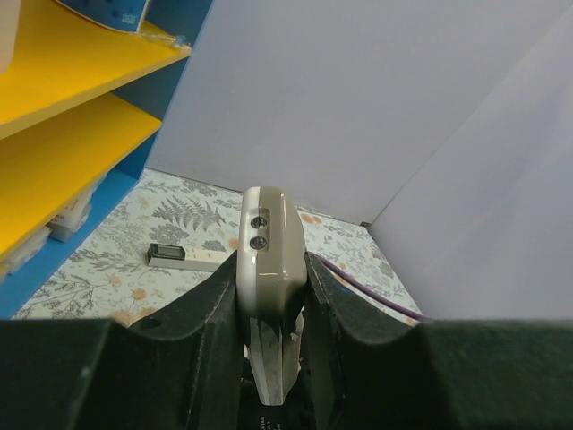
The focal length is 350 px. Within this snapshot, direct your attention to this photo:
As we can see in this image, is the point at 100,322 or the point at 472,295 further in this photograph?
the point at 472,295

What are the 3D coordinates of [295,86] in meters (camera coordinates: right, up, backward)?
(0.034, 0.277, -0.736)

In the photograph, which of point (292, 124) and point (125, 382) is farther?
point (292, 124)

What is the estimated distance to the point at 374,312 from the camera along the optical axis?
85 mm

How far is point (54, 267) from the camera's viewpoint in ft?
1.47

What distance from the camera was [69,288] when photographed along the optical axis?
0.45m

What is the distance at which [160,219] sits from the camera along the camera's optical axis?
0.63m

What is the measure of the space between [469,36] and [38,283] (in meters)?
0.94

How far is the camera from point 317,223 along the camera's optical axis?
95.0cm

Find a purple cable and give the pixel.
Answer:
(358, 285)

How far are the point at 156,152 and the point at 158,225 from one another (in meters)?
0.20

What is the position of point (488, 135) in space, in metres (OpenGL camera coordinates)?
(0.535, 0.212, -0.891)

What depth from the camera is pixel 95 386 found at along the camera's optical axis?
0.03 m

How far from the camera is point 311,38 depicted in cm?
67.6

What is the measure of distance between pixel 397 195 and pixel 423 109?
28.6cm

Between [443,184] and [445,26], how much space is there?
399mm

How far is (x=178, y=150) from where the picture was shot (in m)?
0.75

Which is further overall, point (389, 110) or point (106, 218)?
point (389, 110)
